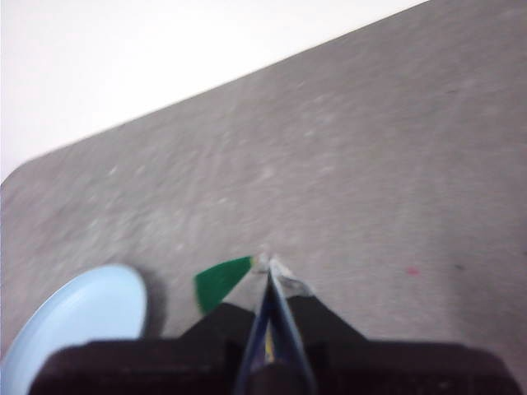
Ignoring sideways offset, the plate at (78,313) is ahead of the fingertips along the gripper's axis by 273 millimetres.
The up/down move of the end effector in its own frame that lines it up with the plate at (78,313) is 237 millimetres down.
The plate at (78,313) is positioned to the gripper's left.
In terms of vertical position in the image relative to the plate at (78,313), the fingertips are further up.
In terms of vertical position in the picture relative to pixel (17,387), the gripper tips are further up.
